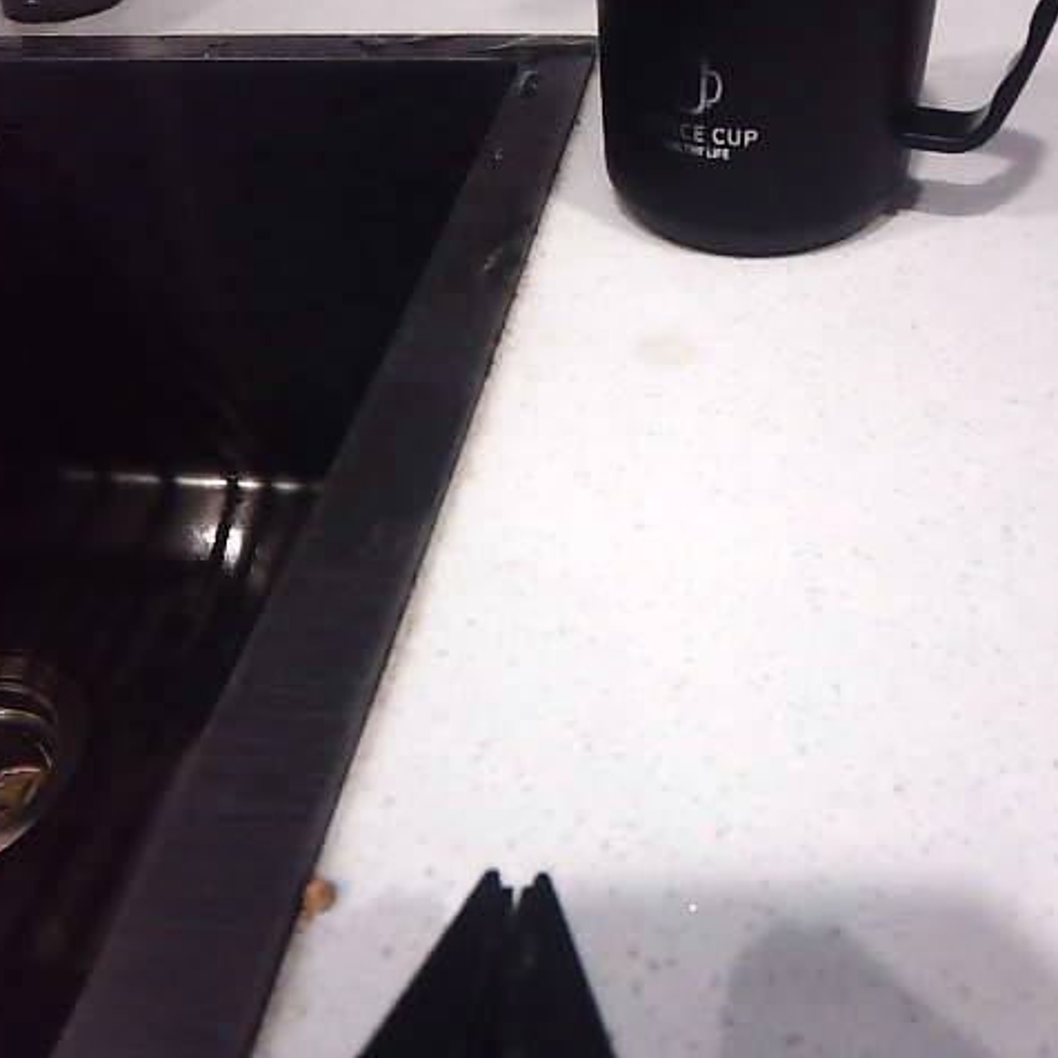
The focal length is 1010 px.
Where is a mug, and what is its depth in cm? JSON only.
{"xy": [765, 114], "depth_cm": 23.9}
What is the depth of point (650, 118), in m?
0.253
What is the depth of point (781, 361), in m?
0.234
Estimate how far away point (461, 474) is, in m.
0.211
